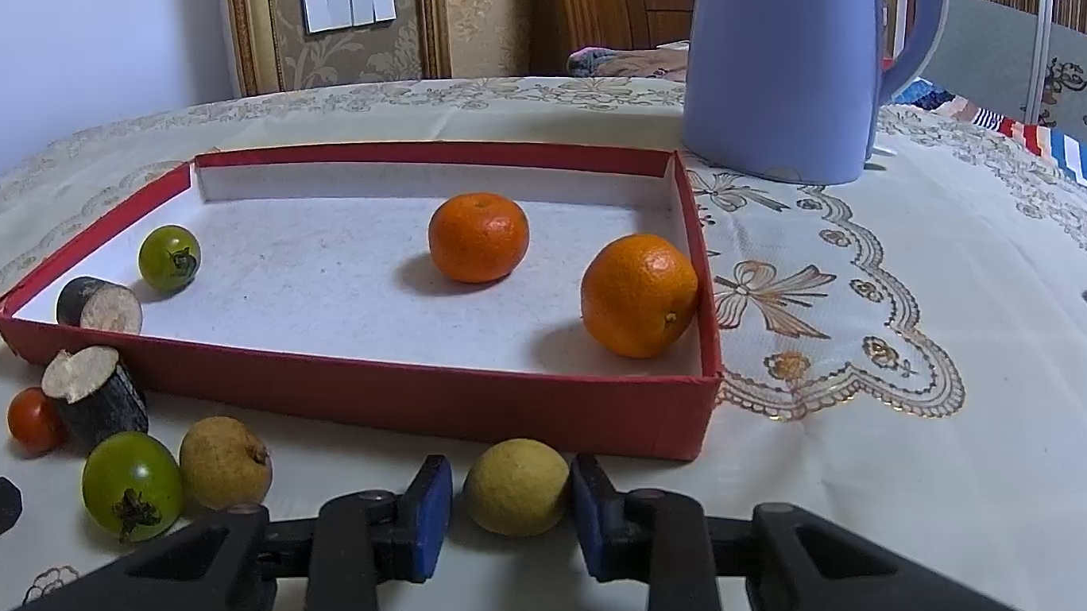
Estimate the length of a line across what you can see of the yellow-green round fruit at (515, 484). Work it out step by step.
Actual size ~ 2.5 cm
Endpoints: (509, 536), (521, 439)
Size in pixels = sqrt((521 - 509)**2 + (536 - 439)**2) = 98 px
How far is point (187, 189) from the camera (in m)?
0.348
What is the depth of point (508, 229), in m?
0.248
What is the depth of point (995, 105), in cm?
226.4
